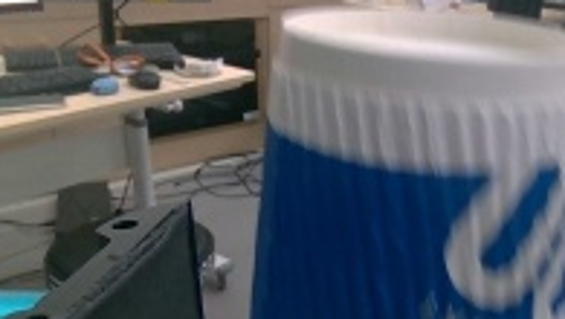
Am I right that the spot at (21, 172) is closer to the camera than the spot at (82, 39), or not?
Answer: Yes
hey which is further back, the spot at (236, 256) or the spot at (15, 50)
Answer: The spot at (236, 256)
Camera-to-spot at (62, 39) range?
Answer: About 7.6 feet
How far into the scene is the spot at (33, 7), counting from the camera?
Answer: About 5.4 feet
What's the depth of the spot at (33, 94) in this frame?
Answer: About 4.9 feet
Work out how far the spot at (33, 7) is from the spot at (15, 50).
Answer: About 0.6 feet
